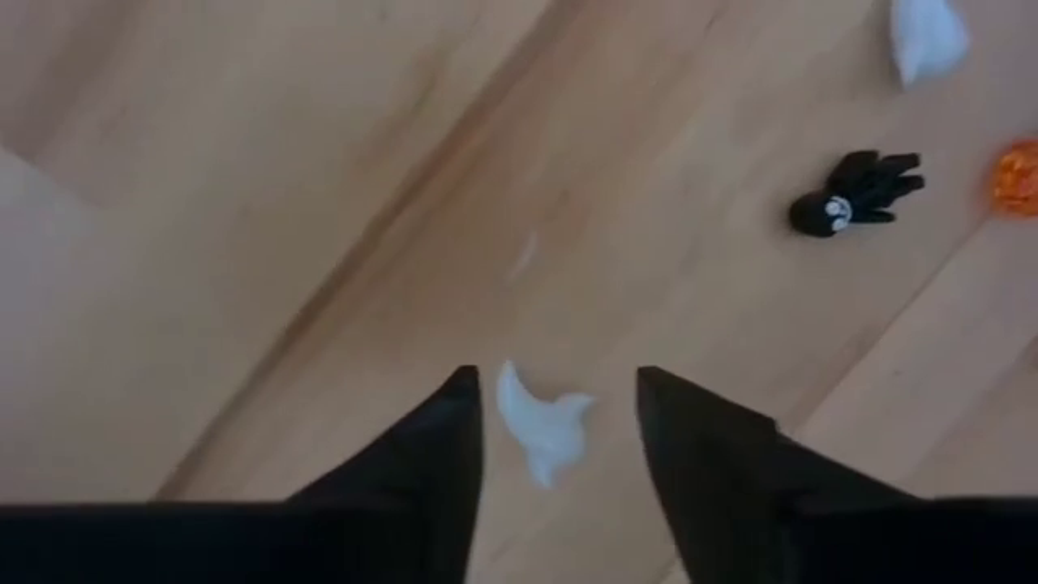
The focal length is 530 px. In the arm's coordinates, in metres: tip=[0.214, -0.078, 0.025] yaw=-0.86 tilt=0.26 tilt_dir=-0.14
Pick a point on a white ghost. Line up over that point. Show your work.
White ghost: at (542, 422)
Going straight down, the gripper lands at: (534, 343)
Gap right in the picture ~ 0.003 m
Gap up in the picture ~ -0.024 m
Picture right, in the arm's axes = (cos(yaw), sin(yaw)) = (cos(-0.86), sin(-0.86)) = (0.652, -0.758)
Picture up, in the arm's axes = (-sin(yaw), cos(yaw)) = (0.758, 0.652)
Move = gap right * picture right + gap up * picture up = 0.003 * (0.652, -0.758) + (-0.024) * (0.758, 0.652) = (-0.016, -0.018) m
Target = tip + move = (0.214, -0.078) + (-0.016, -0.018) = (0.198, -0.096) m
Length of the move = sqrt((-0.016)**2 + (-0.018)**2) = 0.024 m
Lined up already (within 0.02 m)? 0.024 >= 0.02, so no
